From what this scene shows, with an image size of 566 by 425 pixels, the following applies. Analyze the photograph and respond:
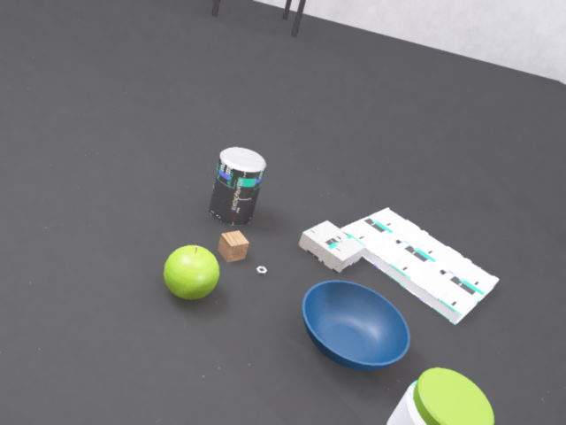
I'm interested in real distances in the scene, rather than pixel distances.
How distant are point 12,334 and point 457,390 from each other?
0.443m

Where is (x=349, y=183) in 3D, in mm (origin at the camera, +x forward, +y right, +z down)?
(998, 145, -63)

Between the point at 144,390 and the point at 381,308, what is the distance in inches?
12.57

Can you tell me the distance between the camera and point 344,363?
0.525 metres

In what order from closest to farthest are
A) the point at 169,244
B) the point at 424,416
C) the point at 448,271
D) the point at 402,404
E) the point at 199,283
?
the point at 424,416
the point at 402,404
the point at 199,283
the point at 169,244
the point at 448,271

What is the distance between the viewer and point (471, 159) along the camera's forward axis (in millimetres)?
1343

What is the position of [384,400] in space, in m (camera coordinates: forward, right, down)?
(0.537, 0.118, 0.220)

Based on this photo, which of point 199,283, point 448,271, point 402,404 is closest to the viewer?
point 402,404

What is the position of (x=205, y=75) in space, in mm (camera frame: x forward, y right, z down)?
(1358, -229, -404)

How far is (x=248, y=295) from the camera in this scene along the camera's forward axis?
0.626m

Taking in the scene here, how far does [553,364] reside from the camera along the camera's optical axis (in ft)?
2.196

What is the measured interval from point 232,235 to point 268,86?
2.832 ft

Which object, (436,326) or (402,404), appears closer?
(402,404)

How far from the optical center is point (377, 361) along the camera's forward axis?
568 millimetres

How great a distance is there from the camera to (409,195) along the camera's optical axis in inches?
40.49

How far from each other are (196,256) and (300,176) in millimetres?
443

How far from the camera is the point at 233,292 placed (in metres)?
0.623

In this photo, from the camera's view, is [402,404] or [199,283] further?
[199,283]

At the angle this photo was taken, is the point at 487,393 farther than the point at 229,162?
No

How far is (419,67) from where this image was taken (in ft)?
7.677

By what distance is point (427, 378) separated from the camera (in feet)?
1.262

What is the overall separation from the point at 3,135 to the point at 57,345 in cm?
49.0

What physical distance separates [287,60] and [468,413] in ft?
5.209
